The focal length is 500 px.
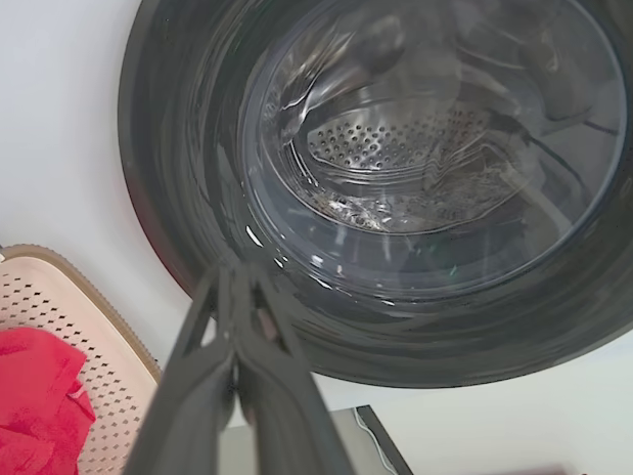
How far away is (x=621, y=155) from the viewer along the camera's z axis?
0.448 m

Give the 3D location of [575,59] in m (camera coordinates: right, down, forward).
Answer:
(0.198, -0.137, 0.414)

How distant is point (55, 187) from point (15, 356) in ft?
0.599

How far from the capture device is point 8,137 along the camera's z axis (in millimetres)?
470

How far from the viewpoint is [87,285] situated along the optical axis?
508mm

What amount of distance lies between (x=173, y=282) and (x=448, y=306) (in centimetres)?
31.4

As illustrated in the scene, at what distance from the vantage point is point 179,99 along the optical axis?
43.3 cm

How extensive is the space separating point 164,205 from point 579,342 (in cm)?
42.2

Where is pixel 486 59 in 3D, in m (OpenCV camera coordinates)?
(0.137, -0.147, 0.434)

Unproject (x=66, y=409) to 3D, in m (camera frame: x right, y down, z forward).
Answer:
(-0.276, 0.192, 0.521)

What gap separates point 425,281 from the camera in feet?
1.916

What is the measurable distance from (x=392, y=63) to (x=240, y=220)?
0.673 ft

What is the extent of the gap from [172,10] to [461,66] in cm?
24.4

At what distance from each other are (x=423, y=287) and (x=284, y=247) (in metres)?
0.165

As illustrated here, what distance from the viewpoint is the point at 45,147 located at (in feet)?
1.558

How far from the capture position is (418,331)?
1.921ft

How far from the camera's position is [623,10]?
38.0 centimetres

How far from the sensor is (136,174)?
1.496ft
